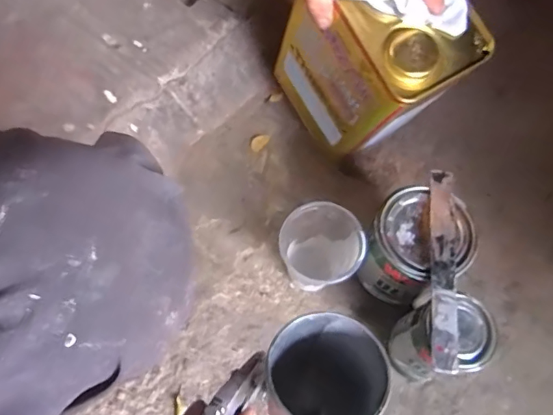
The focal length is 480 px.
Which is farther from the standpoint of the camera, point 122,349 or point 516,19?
point 516,19

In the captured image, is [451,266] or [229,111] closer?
[451,266]

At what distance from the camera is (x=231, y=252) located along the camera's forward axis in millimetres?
614

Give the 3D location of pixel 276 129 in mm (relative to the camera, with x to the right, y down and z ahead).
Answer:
(0, -111, 690)

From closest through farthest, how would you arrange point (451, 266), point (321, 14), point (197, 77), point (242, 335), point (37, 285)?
point (37, 285)
point (321, 14)
point (451, 266)
point (242, 335)
point (197, 77)

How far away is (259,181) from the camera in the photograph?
26.05 inches

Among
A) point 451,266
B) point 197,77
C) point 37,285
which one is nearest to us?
point 37,285

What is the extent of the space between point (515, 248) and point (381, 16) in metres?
0.37

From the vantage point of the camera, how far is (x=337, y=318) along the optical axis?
1.124 feet

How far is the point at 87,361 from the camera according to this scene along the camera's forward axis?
7.51 inches

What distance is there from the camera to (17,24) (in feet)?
2.21

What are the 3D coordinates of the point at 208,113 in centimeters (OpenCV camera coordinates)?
(-9.6, -13.2, 67.6)

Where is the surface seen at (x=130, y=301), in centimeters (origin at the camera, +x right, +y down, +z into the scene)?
(-6.1, 3.9, 20.0)

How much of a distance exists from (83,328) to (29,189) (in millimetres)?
61

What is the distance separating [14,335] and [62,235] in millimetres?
41

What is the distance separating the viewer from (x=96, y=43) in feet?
2.19

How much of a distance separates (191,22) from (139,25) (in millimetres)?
74

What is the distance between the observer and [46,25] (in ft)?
2.21

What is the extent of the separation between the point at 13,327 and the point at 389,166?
0.56 metres

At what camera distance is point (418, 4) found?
0.40m

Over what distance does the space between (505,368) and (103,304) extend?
1.746 ft

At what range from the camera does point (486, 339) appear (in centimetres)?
46.4
